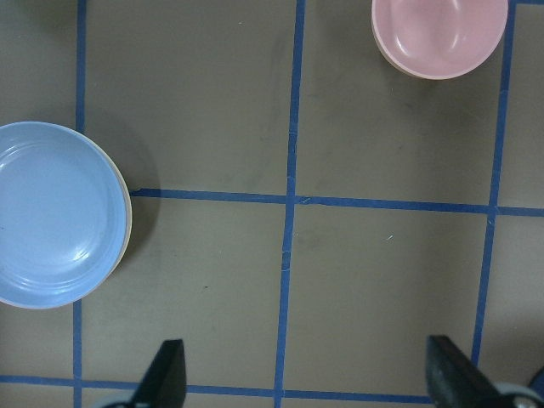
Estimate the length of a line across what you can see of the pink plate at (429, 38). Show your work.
True span ≈ 12.9 cm
Opposite edges: (376, 39), (500, 39)
Span in pixels = 500 − 376 = 124 px
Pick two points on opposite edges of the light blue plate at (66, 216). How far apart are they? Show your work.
True span ≈ 19.5 cm
Opposite edges: (65, 127), (65, 303)
Span in pixels = 303 − 127 = 176 px
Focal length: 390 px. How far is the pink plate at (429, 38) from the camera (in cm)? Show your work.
Depth = focal length × true span ÷ span in pixels = 390 × 12.9 ÷ 124 = 40.6 cm
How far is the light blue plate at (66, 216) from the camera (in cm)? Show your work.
Depth = focal length × true span ÷ span in pixels = 390 × 19.5 ÷ 176 = 43.2 cm
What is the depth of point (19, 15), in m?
0.44
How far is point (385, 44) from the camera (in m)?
0.41
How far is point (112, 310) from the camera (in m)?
0.47
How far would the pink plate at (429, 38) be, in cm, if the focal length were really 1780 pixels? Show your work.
Depth = focal length × true span ÷ span in pixels = 1780 × 12.9 ÷ 124 = 185.2 cm
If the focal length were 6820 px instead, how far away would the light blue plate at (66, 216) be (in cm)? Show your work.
Depth = focal length × true span ÷ span in pixels = 6820 × 19.5 ÷ 176 = 755.6 cm
